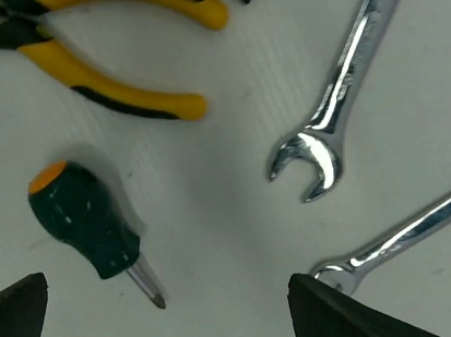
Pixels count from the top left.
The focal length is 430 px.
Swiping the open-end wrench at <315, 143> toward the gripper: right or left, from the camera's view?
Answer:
Left.
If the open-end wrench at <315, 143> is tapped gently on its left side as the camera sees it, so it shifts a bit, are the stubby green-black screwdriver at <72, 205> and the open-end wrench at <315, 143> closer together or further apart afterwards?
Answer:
Further apart.
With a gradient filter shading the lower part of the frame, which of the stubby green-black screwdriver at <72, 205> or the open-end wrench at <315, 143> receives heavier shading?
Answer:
The stubby green-black screwdriver.
